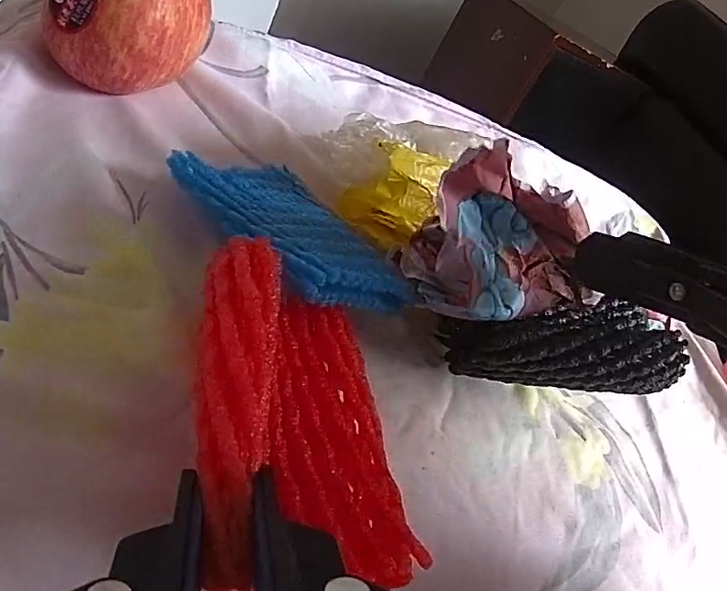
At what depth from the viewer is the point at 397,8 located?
48.51 inches

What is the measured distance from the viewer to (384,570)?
0.395 feet

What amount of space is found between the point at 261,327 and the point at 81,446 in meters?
0.055

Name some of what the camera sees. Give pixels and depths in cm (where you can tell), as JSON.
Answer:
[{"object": "apple", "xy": [128, 11], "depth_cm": 20.2}, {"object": "blue foam net", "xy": [279, 227]}, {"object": "black foam net", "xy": [564, 346]}, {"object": "red foam net", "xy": [316, 429]}, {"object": "crumpled red-and-blue wrapper", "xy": [491, 245], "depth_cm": 17.6}, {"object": "yellow bag", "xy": [394, 199], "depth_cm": 21.6}]

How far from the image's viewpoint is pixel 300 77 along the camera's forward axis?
31.6cm

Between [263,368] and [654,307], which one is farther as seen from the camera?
[654,307]

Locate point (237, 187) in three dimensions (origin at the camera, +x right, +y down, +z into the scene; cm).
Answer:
(-4.3, -3.8, 19.4)

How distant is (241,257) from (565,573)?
15.4cm

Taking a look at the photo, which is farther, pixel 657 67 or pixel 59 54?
pixel 657 67

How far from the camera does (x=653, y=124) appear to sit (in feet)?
3.509

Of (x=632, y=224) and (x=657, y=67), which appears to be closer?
(x=632, y=224)

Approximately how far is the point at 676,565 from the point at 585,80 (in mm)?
864

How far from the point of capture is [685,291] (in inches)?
5.89

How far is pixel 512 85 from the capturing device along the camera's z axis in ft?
2.698

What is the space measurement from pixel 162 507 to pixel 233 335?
46 mm

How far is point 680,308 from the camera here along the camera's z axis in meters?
0.152

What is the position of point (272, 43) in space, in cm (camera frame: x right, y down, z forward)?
(-4.7, -15.2, 31.4)

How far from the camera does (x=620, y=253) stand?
0.168 m
